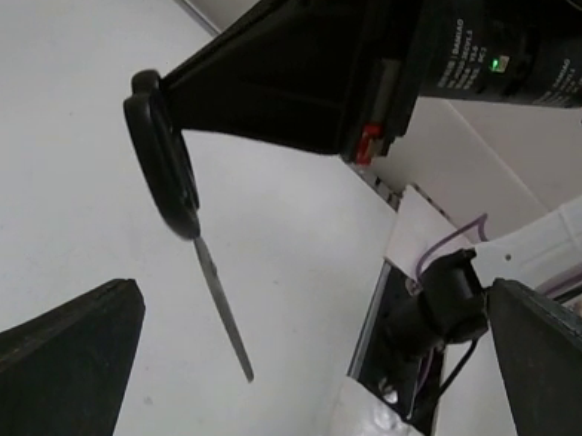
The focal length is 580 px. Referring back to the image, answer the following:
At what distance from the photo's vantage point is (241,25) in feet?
0.798

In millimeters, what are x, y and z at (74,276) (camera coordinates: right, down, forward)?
(-170, 47, 473)

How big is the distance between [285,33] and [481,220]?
28.69 inches

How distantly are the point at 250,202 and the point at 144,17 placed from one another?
269mm

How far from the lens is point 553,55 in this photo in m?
0.246

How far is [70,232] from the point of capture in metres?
0.494

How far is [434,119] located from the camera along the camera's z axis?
82.7 centimetres

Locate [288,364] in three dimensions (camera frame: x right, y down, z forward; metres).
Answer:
(-0.001, 0.141, 0.561)

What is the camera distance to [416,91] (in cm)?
23.1

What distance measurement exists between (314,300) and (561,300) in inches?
10.11

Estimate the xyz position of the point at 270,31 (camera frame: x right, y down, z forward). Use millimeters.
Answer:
(-7, -73, 229)

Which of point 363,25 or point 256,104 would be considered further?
point 256,104

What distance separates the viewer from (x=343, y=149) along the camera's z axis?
0.255 m

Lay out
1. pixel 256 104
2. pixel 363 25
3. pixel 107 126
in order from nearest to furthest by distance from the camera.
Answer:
pixel 363 25, pixel 256 104, pixel 107 126

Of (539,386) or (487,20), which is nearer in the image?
(539,386)

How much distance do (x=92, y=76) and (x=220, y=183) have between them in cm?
16.7

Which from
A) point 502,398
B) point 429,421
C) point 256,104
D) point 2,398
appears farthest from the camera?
point 502,398

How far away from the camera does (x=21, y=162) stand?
0.502m

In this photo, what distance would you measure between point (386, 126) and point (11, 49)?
0.454 m

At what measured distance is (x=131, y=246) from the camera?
1.715 feet

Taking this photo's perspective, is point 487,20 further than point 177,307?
No

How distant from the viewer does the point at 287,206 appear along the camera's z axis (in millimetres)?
691

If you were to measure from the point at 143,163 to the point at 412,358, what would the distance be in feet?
1.720
